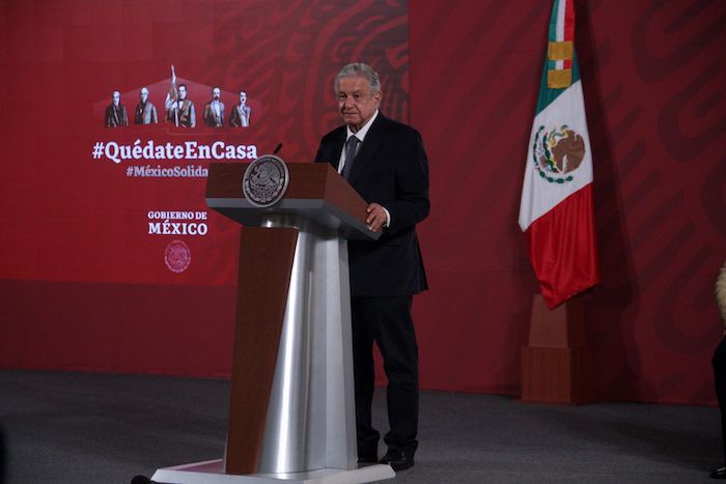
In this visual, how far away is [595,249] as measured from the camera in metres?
11.6

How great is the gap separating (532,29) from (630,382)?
2133mm

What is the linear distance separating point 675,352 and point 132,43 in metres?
4.34

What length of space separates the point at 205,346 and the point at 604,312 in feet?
9.45

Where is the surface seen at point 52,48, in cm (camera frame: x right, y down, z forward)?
(-210, -131, 1418)

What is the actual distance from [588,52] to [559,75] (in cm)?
35

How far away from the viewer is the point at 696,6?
38.1 feet

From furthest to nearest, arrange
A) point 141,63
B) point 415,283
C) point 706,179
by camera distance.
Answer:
1. point 141,63
2. point 706,179
3. point 415,283

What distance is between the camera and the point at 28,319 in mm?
14234

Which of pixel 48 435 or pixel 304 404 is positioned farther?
pixel 48 435

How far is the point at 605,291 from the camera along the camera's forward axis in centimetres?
1199

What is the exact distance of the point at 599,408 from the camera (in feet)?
36.8

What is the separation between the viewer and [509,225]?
12359 millimetres

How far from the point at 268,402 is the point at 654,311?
6.08 m

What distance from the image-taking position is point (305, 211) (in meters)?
5.94

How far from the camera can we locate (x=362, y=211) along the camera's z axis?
21.4 feet

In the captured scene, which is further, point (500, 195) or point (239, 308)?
point (500, 195)

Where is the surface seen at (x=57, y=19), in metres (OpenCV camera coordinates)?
(-2.06, -1.51, 14.18)

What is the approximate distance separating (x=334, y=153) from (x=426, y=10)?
5.28 m

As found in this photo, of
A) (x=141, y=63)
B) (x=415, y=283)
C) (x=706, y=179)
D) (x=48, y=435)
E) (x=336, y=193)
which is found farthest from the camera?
(x=141, y=63)

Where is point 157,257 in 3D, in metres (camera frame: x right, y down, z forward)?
(-1.35, 0.10, 13.75)

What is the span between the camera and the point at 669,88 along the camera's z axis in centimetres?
1171

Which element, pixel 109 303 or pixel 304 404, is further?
pixel 109 303
